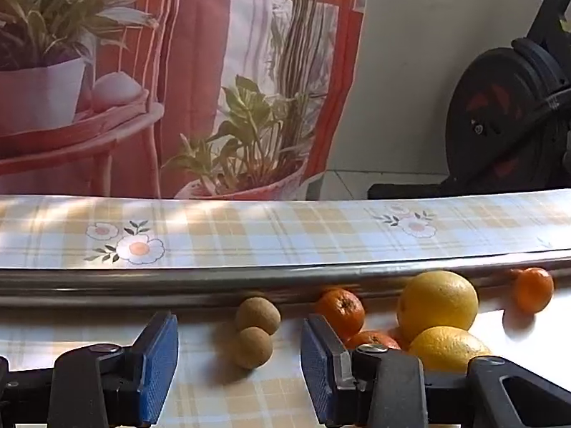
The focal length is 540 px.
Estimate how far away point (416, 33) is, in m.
1.425
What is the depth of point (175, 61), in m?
0.746
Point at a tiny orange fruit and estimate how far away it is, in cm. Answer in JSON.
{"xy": [534, 287], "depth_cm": 38.8}
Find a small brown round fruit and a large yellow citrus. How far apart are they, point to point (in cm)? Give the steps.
Small brown round fruit: at (255, 313), depth ≈ 34.1 cm
Large yellow citrus: at (434, 300), depth ≈ 33.6 cm
Gap across the image ≈ 12.0 cm
Depth gap = 34.1 - 33.6 = 0.5 cm
Distance = √(gap across the image² + depth gap²) = √(12.0² + 0.5²) = 12.0 cm
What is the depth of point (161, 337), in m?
0.120
